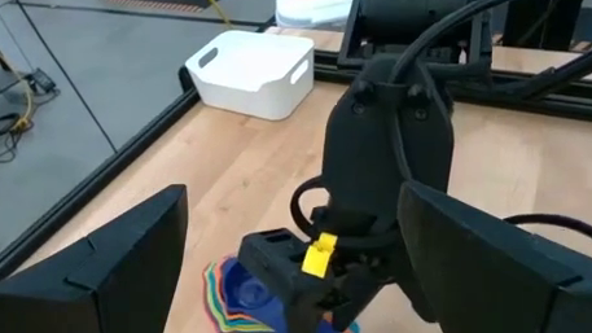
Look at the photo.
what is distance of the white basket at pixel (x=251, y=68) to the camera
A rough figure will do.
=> 77 cm.
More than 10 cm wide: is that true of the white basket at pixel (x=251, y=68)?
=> Yes.
